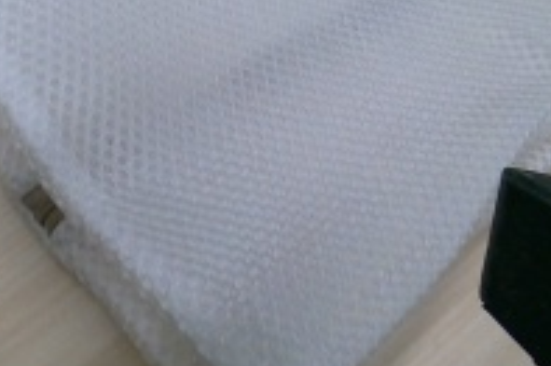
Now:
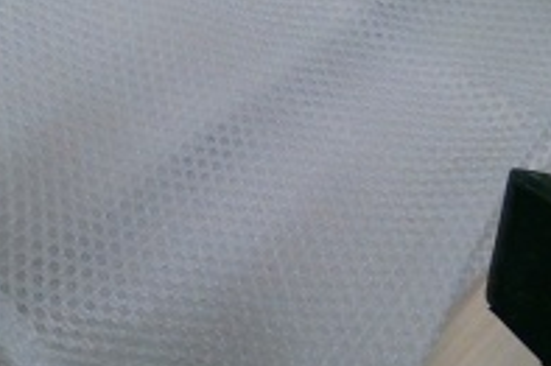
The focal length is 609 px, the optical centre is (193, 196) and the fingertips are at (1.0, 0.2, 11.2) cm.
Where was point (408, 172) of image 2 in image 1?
[447, 104]
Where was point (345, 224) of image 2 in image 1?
[384, 142]
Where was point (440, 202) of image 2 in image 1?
[475, 131]
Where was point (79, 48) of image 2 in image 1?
out of view
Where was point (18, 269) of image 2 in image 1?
[92, 142]
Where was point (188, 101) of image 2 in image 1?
[250, 24]
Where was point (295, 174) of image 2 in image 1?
[342, 96]
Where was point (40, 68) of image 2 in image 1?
out of view
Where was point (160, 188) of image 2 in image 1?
[221, 94]
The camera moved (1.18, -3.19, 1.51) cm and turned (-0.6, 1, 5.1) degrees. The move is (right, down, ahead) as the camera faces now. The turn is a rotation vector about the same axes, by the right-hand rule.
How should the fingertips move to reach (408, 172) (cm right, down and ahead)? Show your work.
In image 1: (447, 104)
Lens distortion: small
With the camera's turn undone = (447, 104) rotated by (0.6, -1, -5.1) degrees = (426, 76)
Shift in y = 76 − 172 = -96 px
Pixels from centre = 76 − 196 = -120 px
Depth = (focal length × move down − pixels from centre × move ahead) ÷ shift = (609 × (-3.19) − (-120) × 1.51) ÷ (-96) = (-1942.71 − (-181.2)) ÷ (-96) = -1761.51 ÷ (-96) = 18.3 cm
Right of the camera = (x − centre x) × depth ÷ focal length = (408 − 193) × 18.3 ÷ 609 = 6.5 cm
Down from the camera = (y − centre y) × depth ÷ focal length = (172 − 196) × 18.3 ÷ 609 = -0.7 cm
From the fingertips = (right, down, depth) − fingertips = (6.5, -0.7, 18.3) − (1.0, 0.2, 11.2) = (5.5, -0.9, 7.1) cm
Between the fingers? no
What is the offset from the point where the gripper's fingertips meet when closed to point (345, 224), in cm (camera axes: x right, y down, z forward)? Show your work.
In image 1: (384, 142)
Lens distortion: small
With the camera's turn undone = (384, 142) rotated by (0.6, -1, -5.1) degrees = (367, 120)
Shift in y = 120 − 224 = -104 px
Pixels from centre = 120 − 196 = -76 px
Depth = (focal length × move down − pixels from centre × move ahead) ÷ shift = (609 × (-3.19) − (-76) × 1.51) ÷ (-104) = (-1942.71 − (-114.76)) ÷ (-104) = -1827.95 ÷ (-104) = 17.6 cm
Right of the camera = (x − centre x) × depth ÷ focal length = (345 − 193) × 17.6 ÷ 609 = 4.4 cm
Down from the camera = (y − centre y) × depth ÷ focal length = (224 − 196) × 17.6 ÷ 609 = 0.8 cm
From the fingertips = (right, down, depth) − fingertips = (4.4, 0.8, 17.6) − (1.0, 0.2, 11.2) = (3.4, 0.6, 6.4) cm
Between the fingers? no
